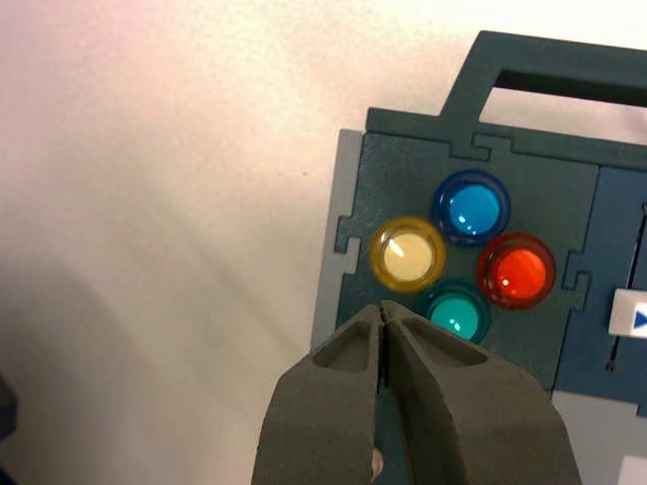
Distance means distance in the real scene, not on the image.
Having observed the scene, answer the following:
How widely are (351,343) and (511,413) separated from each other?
40mm

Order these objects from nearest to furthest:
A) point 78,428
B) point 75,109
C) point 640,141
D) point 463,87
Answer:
point 463,87 < point 640,141 < point 75,109 < point 78,428

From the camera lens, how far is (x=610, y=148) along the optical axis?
0.544ft

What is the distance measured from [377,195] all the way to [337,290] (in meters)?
0.04

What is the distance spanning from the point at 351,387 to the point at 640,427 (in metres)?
0.17

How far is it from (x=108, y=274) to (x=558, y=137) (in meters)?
0.28

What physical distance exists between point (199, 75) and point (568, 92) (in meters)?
0.21

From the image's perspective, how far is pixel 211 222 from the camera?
286 millimetres

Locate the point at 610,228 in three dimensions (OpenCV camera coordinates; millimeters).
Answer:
(119, -6, 169)

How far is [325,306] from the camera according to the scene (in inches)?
7.57

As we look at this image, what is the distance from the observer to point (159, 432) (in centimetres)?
31.0

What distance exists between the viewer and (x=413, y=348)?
0.318ft

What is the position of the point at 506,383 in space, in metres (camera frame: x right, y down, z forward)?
(0.034, 0.026, 0.078)

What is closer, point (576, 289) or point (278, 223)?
point (576, 289)

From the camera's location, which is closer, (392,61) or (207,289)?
(392,61)

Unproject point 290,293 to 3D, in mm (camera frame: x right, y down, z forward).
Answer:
(-21, 33, 284)

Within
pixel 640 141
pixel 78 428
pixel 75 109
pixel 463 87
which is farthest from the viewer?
pixel 78 428

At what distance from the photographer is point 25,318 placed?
31.5cm

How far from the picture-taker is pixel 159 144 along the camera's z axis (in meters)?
0.29

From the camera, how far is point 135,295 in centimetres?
30.0

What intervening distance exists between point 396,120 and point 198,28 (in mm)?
167

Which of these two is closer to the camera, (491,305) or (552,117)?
(491,305)

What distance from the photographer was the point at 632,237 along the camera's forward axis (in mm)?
168
